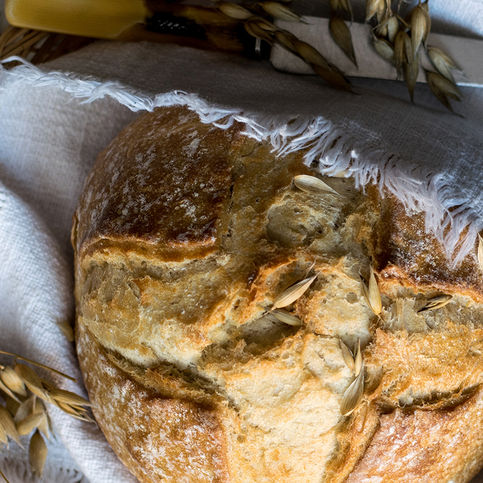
[INFO] camera range to the metal knife blade located at (x=463, y=55): 335 mm.
[INFO] distance the bread knife located at (x=314, y=32) to the metal knife blade located at (x=463, y=55): 60 mm.
[INFO] distance from camera to the bread knife located at (x=314, y=32): 331 mm.
